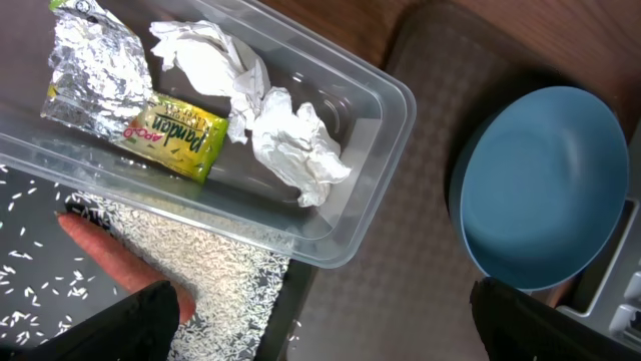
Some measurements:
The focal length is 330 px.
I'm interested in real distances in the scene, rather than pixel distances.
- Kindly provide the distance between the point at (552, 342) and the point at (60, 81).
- ~0.302 meters
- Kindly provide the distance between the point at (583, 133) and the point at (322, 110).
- ~0.280 meters
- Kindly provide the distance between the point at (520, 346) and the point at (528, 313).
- ~0.011 meters
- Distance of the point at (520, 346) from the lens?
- ~0.077 meters
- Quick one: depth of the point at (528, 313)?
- ~0.072 meters
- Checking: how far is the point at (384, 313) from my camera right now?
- ~0.349 meters
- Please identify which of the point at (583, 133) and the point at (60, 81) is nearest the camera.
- the point at (60, 81)
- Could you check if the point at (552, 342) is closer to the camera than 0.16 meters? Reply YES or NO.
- YES
